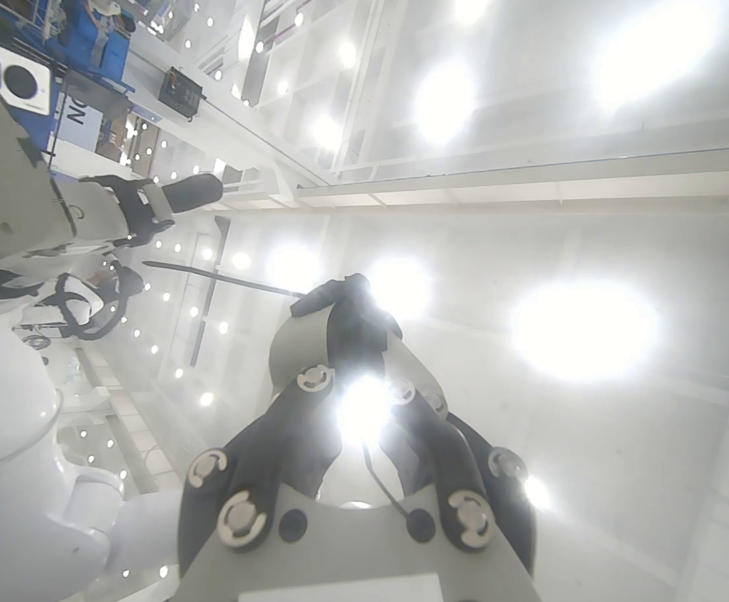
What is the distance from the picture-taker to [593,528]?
4.212 m

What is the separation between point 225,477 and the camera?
0.069m

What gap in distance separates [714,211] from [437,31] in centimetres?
448.4

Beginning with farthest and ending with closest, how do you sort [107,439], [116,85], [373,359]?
[107,439], [116,85], [373,359]

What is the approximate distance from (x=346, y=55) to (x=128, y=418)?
8.653 metres

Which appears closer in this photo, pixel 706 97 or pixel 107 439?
pixel 706 97

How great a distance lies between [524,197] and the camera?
4571 mm

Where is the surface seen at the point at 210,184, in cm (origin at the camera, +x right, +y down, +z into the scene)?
(-11.7, -8.7, 22.9)

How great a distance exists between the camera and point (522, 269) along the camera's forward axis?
15.283ft

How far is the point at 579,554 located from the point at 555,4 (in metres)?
7.671

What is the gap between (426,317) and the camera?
526.8cm

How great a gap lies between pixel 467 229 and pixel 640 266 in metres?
2.401

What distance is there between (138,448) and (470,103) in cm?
908.1

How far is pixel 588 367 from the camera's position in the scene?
14.311 feet

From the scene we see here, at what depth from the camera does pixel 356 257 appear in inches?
222.31

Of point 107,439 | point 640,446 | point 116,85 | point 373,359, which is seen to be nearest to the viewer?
point 373,359

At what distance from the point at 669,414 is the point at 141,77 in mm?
8839

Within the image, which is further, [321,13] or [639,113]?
[321,13]

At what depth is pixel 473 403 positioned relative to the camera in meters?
5.000

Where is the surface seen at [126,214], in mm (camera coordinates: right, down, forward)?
(-163, -58, 206)

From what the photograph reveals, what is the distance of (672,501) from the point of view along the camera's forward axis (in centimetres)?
390.9

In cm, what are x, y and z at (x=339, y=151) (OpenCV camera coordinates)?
(-45.5, -267.0, 547.5)
